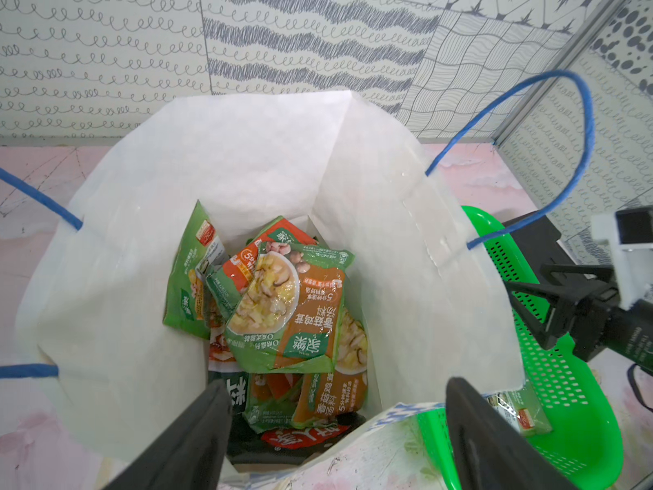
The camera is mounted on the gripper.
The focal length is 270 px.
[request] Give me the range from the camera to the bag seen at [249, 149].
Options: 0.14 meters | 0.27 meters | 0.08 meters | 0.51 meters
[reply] 0.27 meters
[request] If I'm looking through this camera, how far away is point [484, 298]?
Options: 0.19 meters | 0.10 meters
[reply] 0.19 meters
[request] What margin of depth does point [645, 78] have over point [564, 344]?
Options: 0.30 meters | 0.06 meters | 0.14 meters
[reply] 0.14 meters
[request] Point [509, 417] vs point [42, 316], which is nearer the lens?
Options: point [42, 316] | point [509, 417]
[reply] point [42, 316]
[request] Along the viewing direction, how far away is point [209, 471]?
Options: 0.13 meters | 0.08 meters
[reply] 0.08 meters
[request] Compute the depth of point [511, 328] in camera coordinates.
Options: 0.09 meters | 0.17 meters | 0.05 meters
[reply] 0.17 meters
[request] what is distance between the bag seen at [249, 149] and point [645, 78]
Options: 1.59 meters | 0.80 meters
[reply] 0.80 meters
